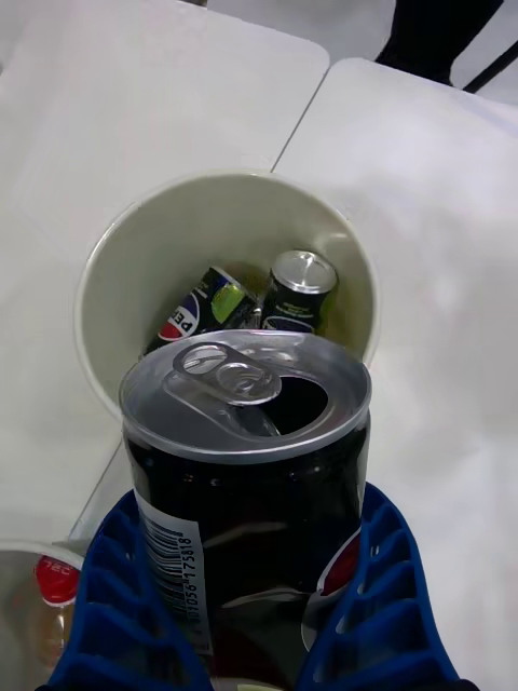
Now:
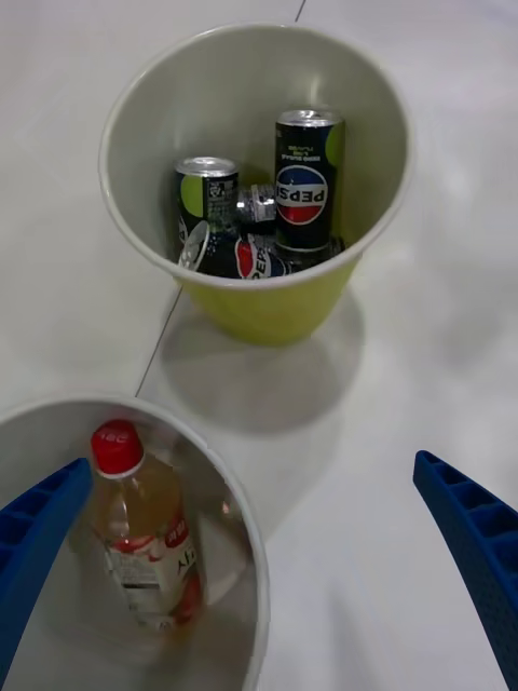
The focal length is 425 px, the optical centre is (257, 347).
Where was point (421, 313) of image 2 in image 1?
[392, 433]
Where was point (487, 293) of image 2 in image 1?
[459, 420]
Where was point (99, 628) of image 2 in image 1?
out of view
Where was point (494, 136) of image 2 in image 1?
[489, 258]
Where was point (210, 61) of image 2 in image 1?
[203, 198]
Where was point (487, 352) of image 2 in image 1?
[451, 482]
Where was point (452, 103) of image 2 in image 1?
[452, 217]
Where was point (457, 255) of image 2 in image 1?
[435, 377]
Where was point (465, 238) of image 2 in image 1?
[446, 360]
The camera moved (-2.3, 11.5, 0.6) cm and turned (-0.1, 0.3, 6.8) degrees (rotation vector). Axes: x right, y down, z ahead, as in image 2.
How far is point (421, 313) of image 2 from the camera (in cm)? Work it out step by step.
Match in image 1: (392, 433)
Lens distortion: small
Corrected for the turn = (392, 433) rotated by (0.1, -0.3, -6.8) degrees = (399, 416)
Parallax in y = 416 - 313 = 103 px
Pixels from centre = 416 - 347 = 69 px
Depth = (focal length * move down - pixels from centre * move ahead) / parallax = (425 * 11.5 - 69 * 0.6) / 103 = (4887.5 - 41.4) / 103 = 4846.1 / 103 = 47.0 cm
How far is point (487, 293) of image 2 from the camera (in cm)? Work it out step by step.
Match in image 1: (459, 420)
Lens distortion: small
Corrected for the turn = (459, 420) rotated by (0.1, -0.3, -6.8) degrees = (463, 395)
Parallax in y = 395 - 293 = 102 px
Pixels from centre = 395 - 347 = 48 px
Depth = (focal length * move down - pixels from centre * move ahead) / parallax = (425 * 11.5 - 48 * 0.6) / 102 = (4887.5 - 28.8) / 102 = 4858.7 / 102 = 47.6 cm
